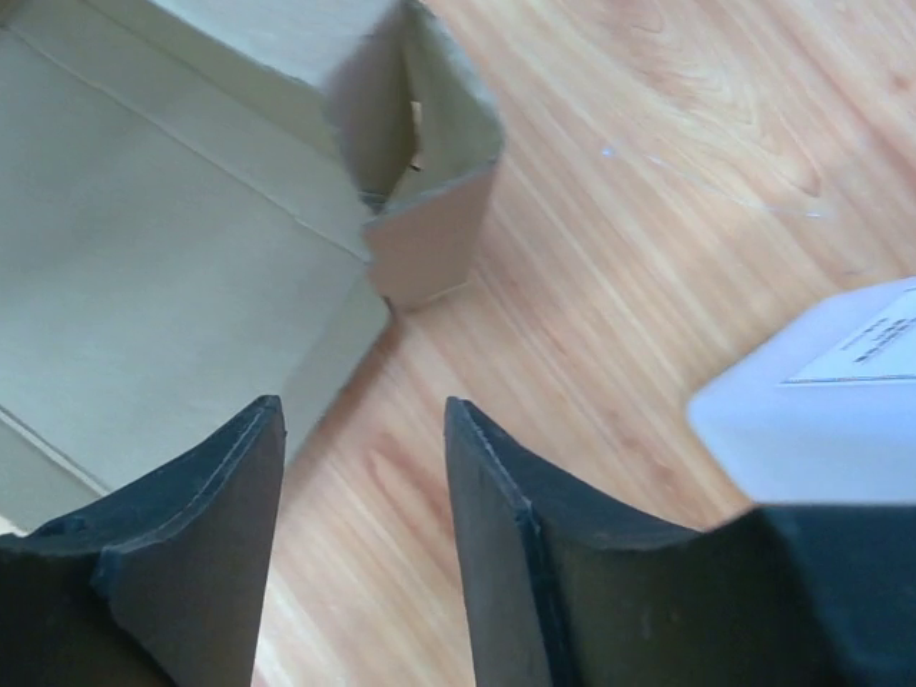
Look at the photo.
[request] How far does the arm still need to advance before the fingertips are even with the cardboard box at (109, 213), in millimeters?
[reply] Around 120 millimeters to go.
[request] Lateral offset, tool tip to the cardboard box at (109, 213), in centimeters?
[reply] About 10.1 centimeters to the left.
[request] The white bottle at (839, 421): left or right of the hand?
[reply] From what I can see, right.
